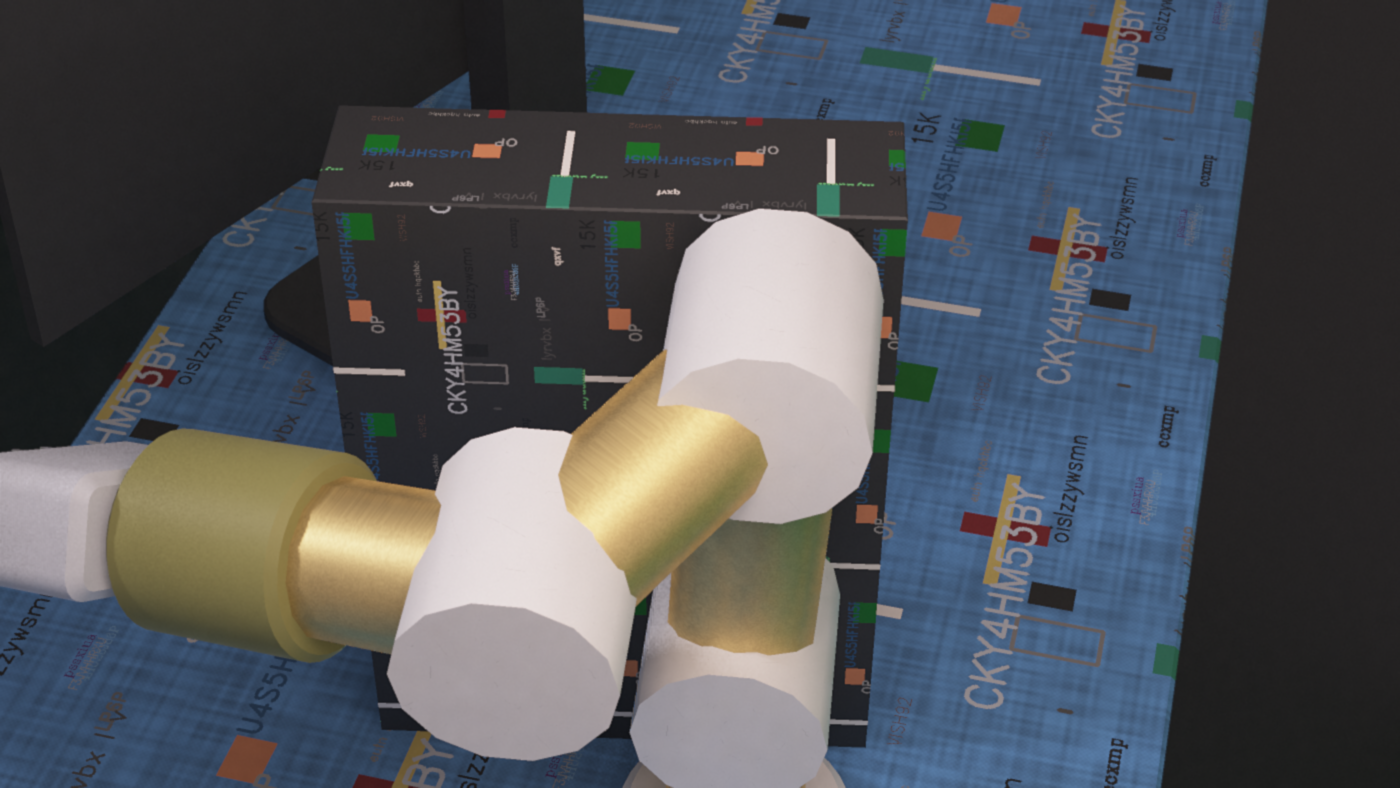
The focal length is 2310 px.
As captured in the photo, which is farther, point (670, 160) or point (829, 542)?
point (829, 542)

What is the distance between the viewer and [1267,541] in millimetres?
2319

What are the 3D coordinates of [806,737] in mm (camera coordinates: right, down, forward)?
(37, 120, 808)

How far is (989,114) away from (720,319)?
63.1cm

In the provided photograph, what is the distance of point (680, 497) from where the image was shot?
70.6 centimetres

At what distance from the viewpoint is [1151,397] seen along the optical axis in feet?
3.710

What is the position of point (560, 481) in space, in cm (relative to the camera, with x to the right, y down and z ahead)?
(-4.2, 2.7, 70.3)

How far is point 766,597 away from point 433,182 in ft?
0.598

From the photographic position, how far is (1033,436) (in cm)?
110.9

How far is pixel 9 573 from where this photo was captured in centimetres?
74.5

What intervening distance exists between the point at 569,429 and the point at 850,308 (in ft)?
0.523

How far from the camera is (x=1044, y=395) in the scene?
113.2 centimetres

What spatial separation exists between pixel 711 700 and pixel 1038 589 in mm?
276

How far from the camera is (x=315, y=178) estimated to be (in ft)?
4.144

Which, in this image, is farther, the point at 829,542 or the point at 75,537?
the point at 829,542

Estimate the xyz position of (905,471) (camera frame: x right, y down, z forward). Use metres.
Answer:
(0.097, 0.037, 1.091)

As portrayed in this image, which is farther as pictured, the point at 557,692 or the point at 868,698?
the point at 868,698

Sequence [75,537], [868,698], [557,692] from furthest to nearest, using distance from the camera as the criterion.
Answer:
[868,698] → [75,537] → [557,692]

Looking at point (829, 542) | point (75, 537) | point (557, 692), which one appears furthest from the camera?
point (829, 542)

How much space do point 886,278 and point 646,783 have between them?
23.6 centimetres

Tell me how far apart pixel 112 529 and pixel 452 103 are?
61.6cm

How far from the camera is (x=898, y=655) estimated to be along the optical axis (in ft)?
3.293

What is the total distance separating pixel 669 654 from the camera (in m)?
0.809
